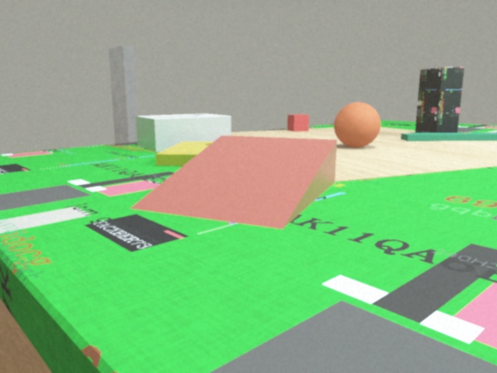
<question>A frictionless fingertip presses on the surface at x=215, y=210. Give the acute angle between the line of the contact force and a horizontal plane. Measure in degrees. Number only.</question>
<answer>75</answer>
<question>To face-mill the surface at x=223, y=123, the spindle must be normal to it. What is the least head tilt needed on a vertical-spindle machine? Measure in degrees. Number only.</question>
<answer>90</answer>
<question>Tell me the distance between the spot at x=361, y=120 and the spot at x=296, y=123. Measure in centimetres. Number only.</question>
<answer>27</answer>
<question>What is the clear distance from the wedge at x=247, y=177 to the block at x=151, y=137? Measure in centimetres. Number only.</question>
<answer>16</answer>
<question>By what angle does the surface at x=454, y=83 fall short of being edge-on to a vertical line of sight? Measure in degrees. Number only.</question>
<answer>0</answer>
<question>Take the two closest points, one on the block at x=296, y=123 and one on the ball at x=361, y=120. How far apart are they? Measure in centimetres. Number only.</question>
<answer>21</answer>
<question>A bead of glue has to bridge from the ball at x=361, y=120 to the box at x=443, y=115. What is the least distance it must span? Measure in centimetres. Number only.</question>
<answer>15</answer>
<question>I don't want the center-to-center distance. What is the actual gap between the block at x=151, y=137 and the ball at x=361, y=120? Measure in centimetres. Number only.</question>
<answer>13</answer>
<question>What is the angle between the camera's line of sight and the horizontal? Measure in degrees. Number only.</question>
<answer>12</answer>
